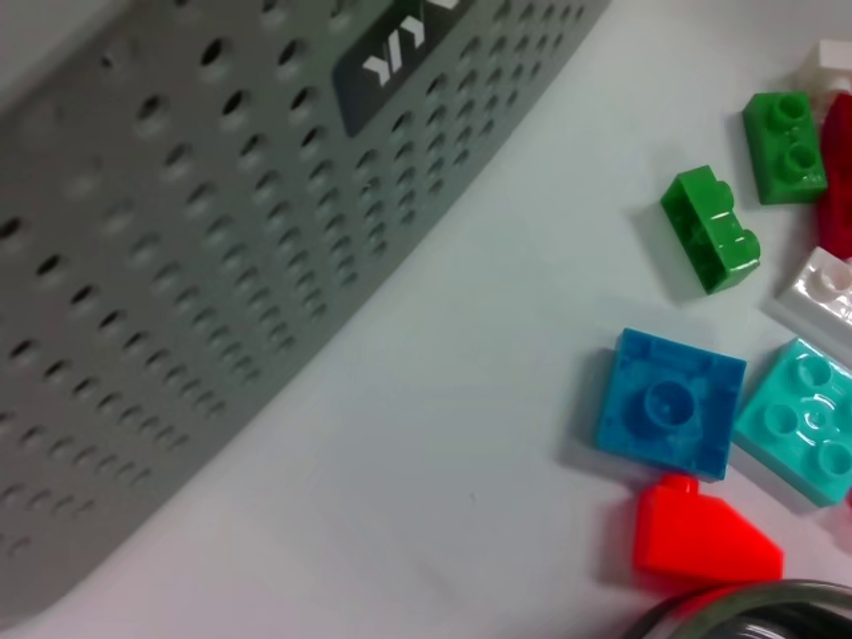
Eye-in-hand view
If the robot grabbed at the view's centre and missed the blue block at column 672, row 393, which way should the next attempt move, right or left? right
Rotating the picture 90 degrees counterclockwise, which would sit farther left, the green brick at column 779, row 120 or the blue block at column 672, row 393? the green brick
Moving your eyes upward from the bottom of the picture, which do you hit first: the green brick at column 779, row 120 or the blue block at column 672, row 393? the blue block
Which vertical line of a 3x3 composition grid lies closer to the blue block at column 672, row 393: left or right? right
